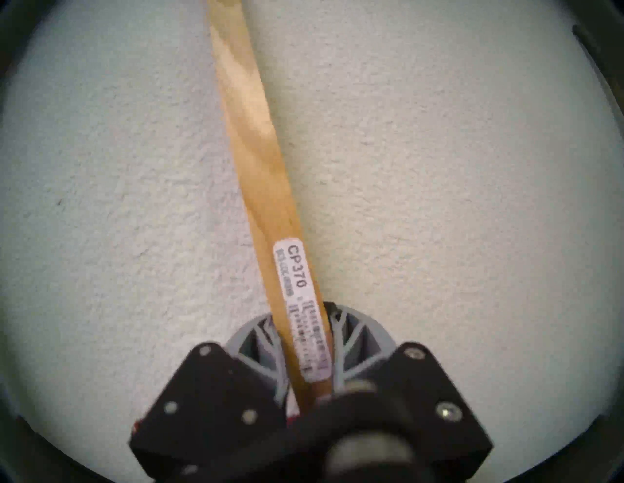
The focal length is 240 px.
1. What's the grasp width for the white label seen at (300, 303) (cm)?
1.1
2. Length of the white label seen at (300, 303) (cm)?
5.3
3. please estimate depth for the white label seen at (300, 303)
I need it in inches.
3.1
